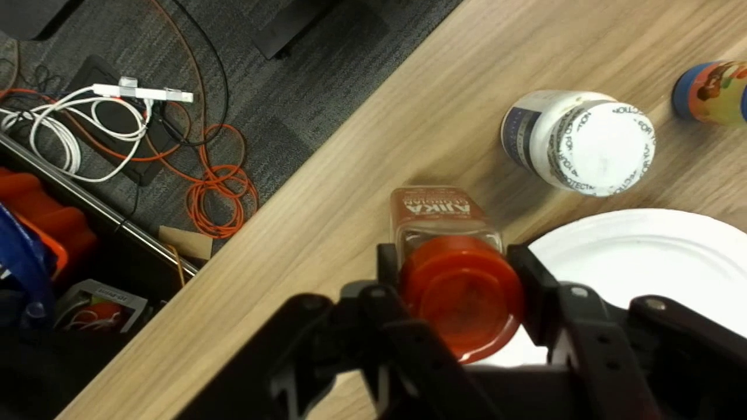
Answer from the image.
**Width across the white bottle at pixel (576, 136), please. No need to be exact. Tell me briefly.**
Probably around 4 cm.

**Who's farther from the camera here, the white plate at pixel (642, 251) or the red-capped jar at pixel (460, 287)? Tell me briefly.**
Looks like the white plate.

